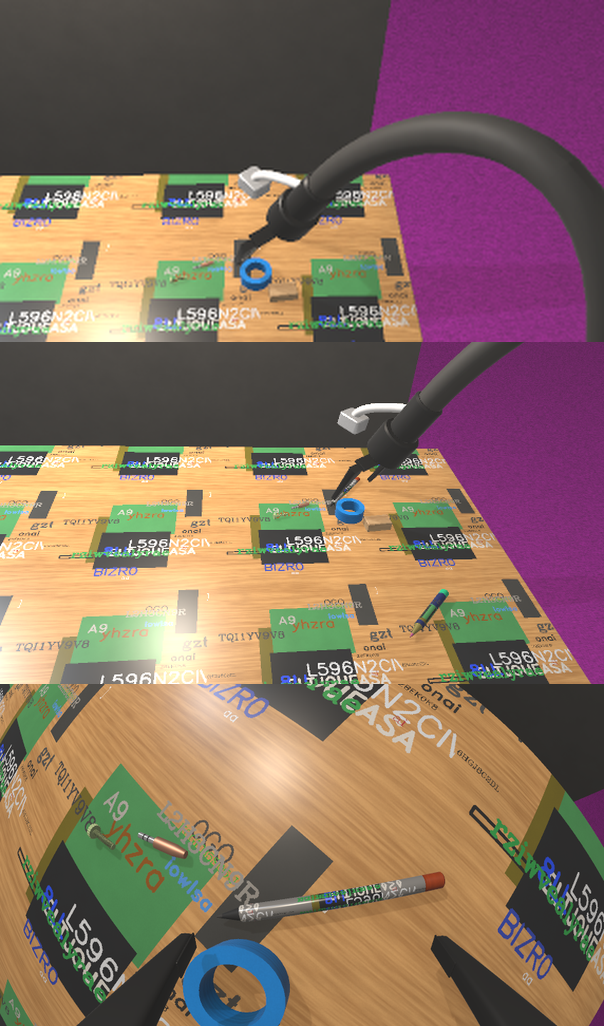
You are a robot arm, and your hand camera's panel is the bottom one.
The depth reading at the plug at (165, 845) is 134 mm.
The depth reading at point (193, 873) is 138 mm.
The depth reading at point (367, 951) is 128 mm.
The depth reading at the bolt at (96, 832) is 139 mm.
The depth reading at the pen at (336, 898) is 124 mm.
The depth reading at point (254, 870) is 137 mm.
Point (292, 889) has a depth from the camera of 134 mm.
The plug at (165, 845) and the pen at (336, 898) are 91 mm apart.
